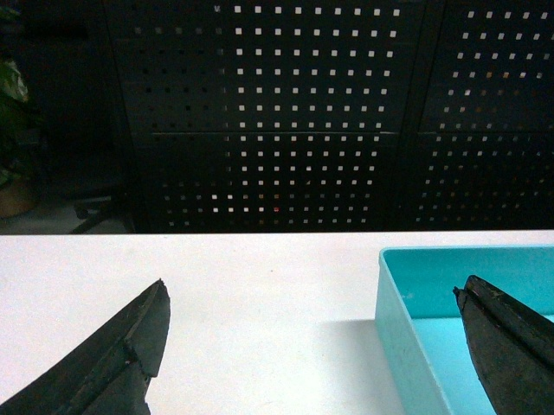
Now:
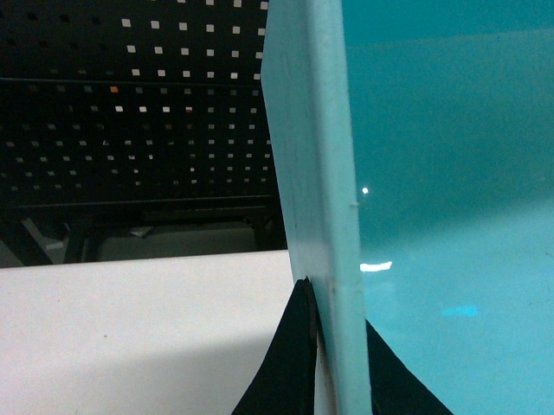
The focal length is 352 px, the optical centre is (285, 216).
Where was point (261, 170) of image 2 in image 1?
[366, 200]
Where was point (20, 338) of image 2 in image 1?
[223, 258]
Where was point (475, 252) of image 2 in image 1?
out of view
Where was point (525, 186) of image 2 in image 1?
out of view
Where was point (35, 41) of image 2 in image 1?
[226, 98]
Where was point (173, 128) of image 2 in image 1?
[302, 160]
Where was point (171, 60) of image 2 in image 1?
[308, 105]
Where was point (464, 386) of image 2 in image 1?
out of view
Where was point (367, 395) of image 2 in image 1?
on the gripper
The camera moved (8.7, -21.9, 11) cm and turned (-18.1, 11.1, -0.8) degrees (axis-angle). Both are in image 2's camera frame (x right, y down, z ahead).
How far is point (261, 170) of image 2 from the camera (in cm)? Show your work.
Match in image 1: (366, 200)
Lens distortion: small
With the camera's turn undone = (366, 200) rotated by (18.1, -11.1, 0.8) degrees = (300, 85)
Parallax in y = 85 - 170 = -85 px
Pixels from centre = 85 - 216 = -131 px
Depth = (focal length * move down - pixels from centre * move ahead) / parallax = (352 * (-21.9) - (-131) * 11) / (-85) = (-7708.8 - (-1441)) / (-85) = -6267.8 / (-85) = 73.7 cm
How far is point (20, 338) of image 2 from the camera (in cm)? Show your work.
Match in image 1: (223, 258)
Lens distortion: small
With the camera's turn undone = (223, 258) rotated by (18.1, -11.1, 0.8) degrees = (148, 143)
Parallax in y = 143 - 338 = -195 px
Pixels from centre = 143 - 216 = -73 px
Depth = (focal length * move down - pixels from centre * move ahead) / parallax = (352 * (-21.9) - (-73) * 11) / (-195) = (-7708.8 - (-803)) / (-195) = -6905.8 / (-195) = 35.4 cm
